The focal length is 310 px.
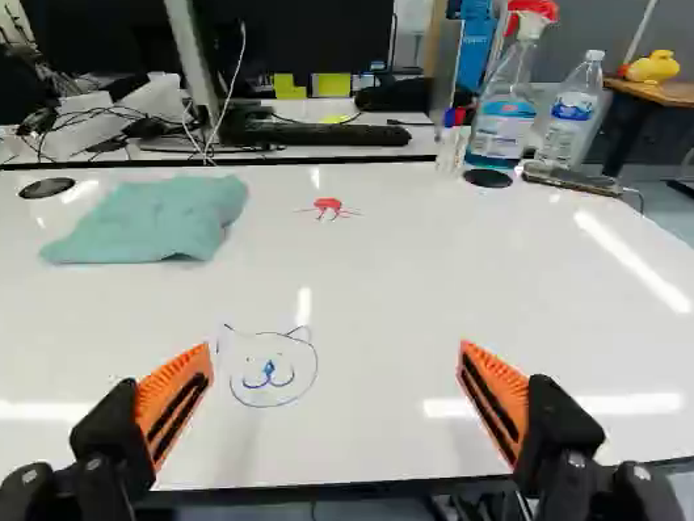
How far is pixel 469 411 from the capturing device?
0.24 m

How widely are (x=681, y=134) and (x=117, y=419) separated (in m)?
3.50

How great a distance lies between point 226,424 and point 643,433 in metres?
0.32

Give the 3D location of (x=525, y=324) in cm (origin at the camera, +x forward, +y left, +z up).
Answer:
(32.2, -18.0, -6.6)

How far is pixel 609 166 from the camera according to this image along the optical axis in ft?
7.67

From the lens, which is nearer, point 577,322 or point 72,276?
point 577,322

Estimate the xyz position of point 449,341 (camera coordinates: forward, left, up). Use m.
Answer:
(0.302, -0.098, -0.079)

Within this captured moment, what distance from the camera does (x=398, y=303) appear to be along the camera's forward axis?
34.2cm

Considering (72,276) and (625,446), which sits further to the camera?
(72,276)

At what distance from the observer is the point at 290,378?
260mm

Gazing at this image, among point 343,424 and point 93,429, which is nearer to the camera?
point 93,429

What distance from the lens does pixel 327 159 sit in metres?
0.70

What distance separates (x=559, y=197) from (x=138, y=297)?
66.7 cm

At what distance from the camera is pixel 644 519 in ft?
0.28

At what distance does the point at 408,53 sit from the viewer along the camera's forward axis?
5853mm

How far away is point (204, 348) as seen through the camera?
0.545 feet

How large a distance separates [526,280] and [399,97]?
815mm
